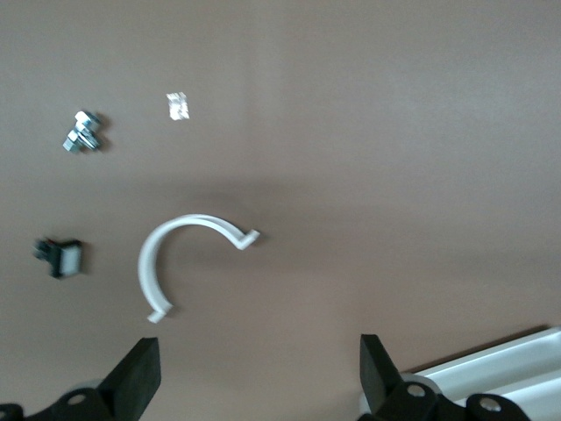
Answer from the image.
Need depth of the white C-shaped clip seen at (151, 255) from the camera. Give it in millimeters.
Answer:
~467 millimeters.
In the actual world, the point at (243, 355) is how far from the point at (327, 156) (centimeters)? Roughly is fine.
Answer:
~31 centimeters.
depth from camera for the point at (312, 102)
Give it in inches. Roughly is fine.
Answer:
~16 inches.
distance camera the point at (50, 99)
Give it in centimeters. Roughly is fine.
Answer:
~45 centimeters.
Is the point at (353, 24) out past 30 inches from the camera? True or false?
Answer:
False.
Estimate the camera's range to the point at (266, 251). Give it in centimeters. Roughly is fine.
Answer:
~46 centimeters.
